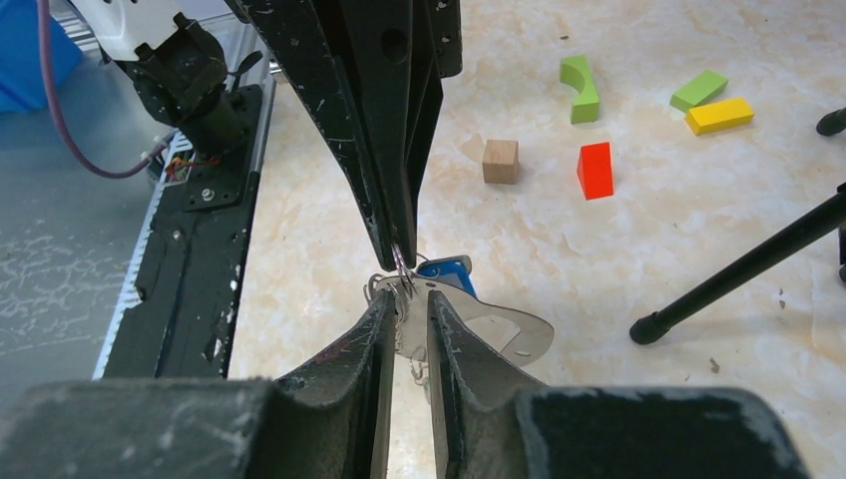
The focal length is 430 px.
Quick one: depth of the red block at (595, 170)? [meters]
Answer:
0.387 m
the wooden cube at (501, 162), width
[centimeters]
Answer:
3.2 cm
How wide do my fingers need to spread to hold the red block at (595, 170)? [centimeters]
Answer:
2.9 cm
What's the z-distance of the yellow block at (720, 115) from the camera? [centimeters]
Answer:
40.1 cm
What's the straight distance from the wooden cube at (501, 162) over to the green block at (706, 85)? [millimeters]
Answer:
225 mm
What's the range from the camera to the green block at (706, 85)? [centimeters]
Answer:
42.2 cm
